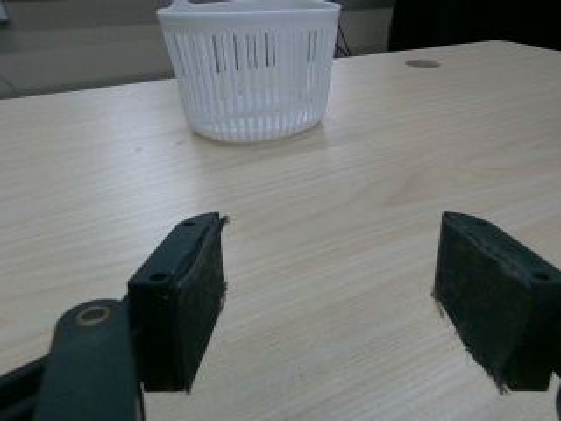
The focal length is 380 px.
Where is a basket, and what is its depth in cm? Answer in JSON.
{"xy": [251, 48], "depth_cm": 26.6}
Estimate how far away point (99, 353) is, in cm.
5.7
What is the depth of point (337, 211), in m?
0.237
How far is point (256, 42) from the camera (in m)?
0.265
